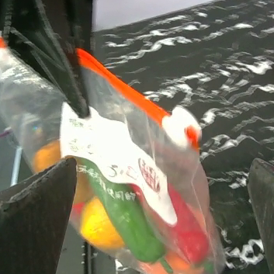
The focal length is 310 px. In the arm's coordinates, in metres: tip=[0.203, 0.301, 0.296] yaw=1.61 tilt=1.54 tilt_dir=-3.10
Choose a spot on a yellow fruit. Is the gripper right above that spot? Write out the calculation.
Yellow fruit: pixel (93, 226)
Where the gripper would land: (175, 208)
Gap right in the picture ~ -0.089 m
Gap up in the picture ~ 0.025 m, after correcting for the viewing angle (in raw pixels, the point is below the landing spot)
Picture right, in the arm's axes = (cos(yaw), sin(yaw)) = (cos(1.61), sin(1.61)) = (-0.039, 0.999)
Picture up, in the arm's axes = (-sin(yaw), cos(yaw)) = (-0.999, -0.039)
Move = gap right * picture right + gap up * picture up = -0.089 * (-0.039, 0.999) + 0.025 * (-0.999, -0.039) = (-0.022, -0.090) m
New position = tip + move = (0.203, 0.301) + (-0.022, -0.090) = (0.181, 0.211) m
Distance to move = sqrt((-0.022)**2 + (-0.090)**2) = 0.093 m
Lined up (within 0.02 m)? 0.093 >= 0.02, so no
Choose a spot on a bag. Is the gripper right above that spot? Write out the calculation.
Bag: pixel (144, 191)
Where the gripper would land: (175, 208)
Gap right in the picture ~ -0.020 m
Gap up in the picture ~ 0.014 m
Picture right, in the arm's axes = (cos(yaw), sin(yaw)) = (cos(1.61), sin(1.61)) = (-0.039, 0.999)
Picture up, in the arm's axes = (-sin(yaw), cos(yaw)) = (-0.999, -0.039)
Move = gap right * picture right + gap up * picture up = -0.020 * (-0.039, 0.999) + 0.014 * (-0.999, -0.039) = (-0.013, -0.021) m
New position = tip + move = (0.203, 0.301) + (-0.013, -0.021) = (0.190, 0.280) m
Distance to move = sqrt((-0.013)**2 + (-0.021)**2) = 0.025 m
Lined up (within 0.02 m)? 0.025 >= 0.02, so no
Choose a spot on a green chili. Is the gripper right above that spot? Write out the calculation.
Green chili: pixel (124, 226)
Where the gripper would land: (175, 208)
Gap right in the picture ~ -0.048 m
Gap up in the picture ~ 0.010 m, after correcting for the viewing angle (in raw pixels, the point is below the landing spot)
Picture right, in the arm's axes = (cos(yaw), sin(yaw)) = (cos(1.61), sin(1.61)) = (-0.039, 0.999)
Picture up, in the arm's axes = (-sin(yaw), cos(yaw)) = (-0.999, -0.039)
Move = gap right * picture right + gap up * picture up = -0.048 * (-0.039, 0.999) + 0.010 * (-0.999, -0.039) = (-0.008, -0.048) m
New position = tip + move = (0.203, 0.301) + (-0.008, -0.048) = (0.195, 0.253) m
Distance to move = sqrt((-0.008)**2 + (-0.048)**2) = 0.049 m
Lined up (within 0.02 m)? 0.049 >= 0.02, so no
